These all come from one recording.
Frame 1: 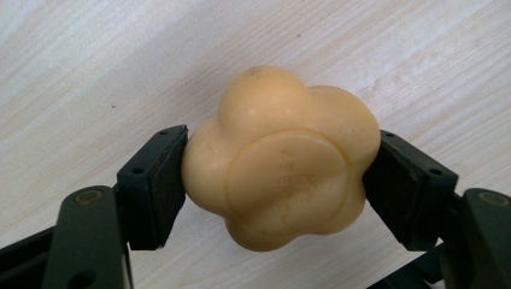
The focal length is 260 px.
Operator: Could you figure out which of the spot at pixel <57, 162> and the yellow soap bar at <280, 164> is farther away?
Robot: the spot at pixel <57, 162>
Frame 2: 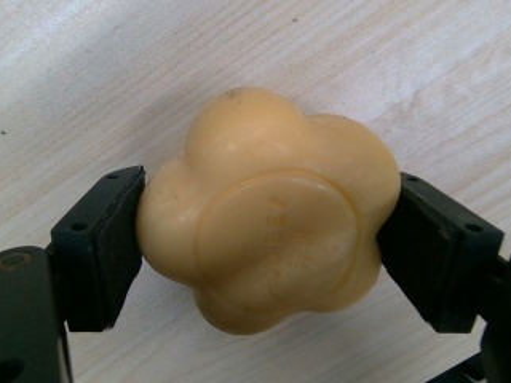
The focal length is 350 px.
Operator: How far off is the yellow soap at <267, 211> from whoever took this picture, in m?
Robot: approximately 0.075 m
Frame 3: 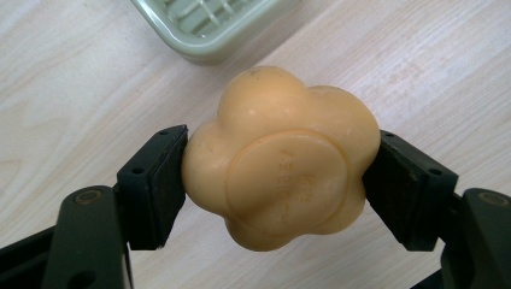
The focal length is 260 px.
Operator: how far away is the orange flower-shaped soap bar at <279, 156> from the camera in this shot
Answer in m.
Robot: approximately 0.075 m
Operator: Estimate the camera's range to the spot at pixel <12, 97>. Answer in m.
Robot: approximately 0.152 m
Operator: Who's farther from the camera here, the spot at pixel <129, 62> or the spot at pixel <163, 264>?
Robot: the spot at pixel <163, 264>
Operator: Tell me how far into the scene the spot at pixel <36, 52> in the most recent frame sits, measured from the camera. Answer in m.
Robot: approximately 0.147 m
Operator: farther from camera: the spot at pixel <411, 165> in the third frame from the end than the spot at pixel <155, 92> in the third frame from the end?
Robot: no
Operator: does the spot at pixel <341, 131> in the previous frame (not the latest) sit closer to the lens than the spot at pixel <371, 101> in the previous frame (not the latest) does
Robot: yes
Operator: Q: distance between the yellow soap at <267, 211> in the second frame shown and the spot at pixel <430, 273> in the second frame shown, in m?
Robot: approximately 0.039 m
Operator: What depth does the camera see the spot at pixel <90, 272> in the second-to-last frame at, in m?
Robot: approximately 0.068 m
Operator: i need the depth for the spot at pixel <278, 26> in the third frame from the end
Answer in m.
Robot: approximately 0.125 m
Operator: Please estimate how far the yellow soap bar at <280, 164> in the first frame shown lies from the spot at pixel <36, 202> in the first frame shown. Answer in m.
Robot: approximately 0.141 m
